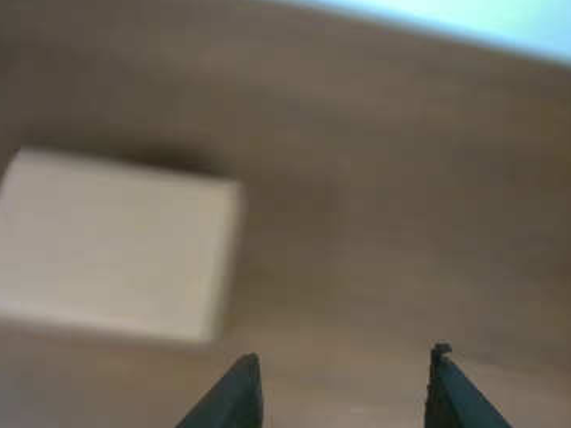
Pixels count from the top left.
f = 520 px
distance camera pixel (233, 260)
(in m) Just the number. 0.560
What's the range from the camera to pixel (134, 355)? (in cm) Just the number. 52.8
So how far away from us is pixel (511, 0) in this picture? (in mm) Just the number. 596
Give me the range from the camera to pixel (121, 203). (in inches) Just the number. 18.7
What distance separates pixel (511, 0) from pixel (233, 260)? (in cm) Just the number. 45.7
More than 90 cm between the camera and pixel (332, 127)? no
